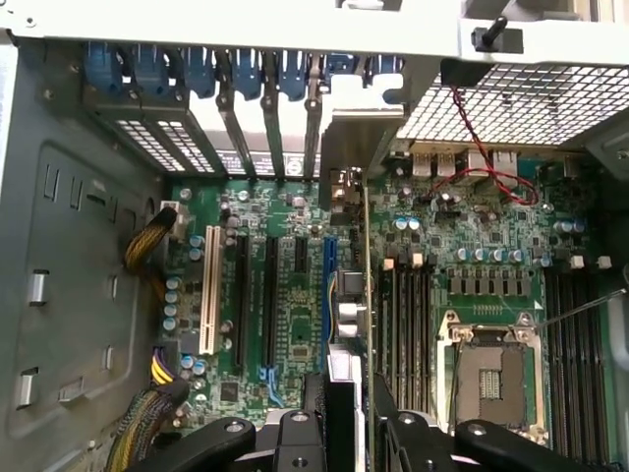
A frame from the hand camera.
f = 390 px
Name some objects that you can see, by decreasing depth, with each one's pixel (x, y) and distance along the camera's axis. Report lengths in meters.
- green motherboard: [462, 273]; 0.281 m
- black PCI slot: [576, 361]; 0.277 m
- black RAM slot: [423, 301]; 0.274 m
- black RAM slot: [301, 243]; 0.273 m
- blue PCI slot: [329, 243]; 0.273 m
- black RAM slot: [243, 271]; 0.272 m
- black RAM slot: [270, 288]; 0.270 m
- blue plastic clip: [268, 376]; 0.263 m
- white PCI slot: [208, 344]; 0.255 m
- red wire: [493, 174]; 0.254 m
- black yellow cable bundle: [160, 374]; 0.229 m
- black yellow cable bundle: [137, 253]; 0.209 m
- black yellow cable bundle: [148, 409]; 0.190 m
- blue plastic clip: [335, 63]; 0.168 m
- blue plastic clip: [247, 71]; 0.162 m
- blue plastic clip: [150, 69]; 0.162 m
- blue plastic clip: [199, 66]; 0.161 m
- blue plastic clip: [292, 66]; 0.161 m
- blue plastic clip: [102, 67]; 0.161 m

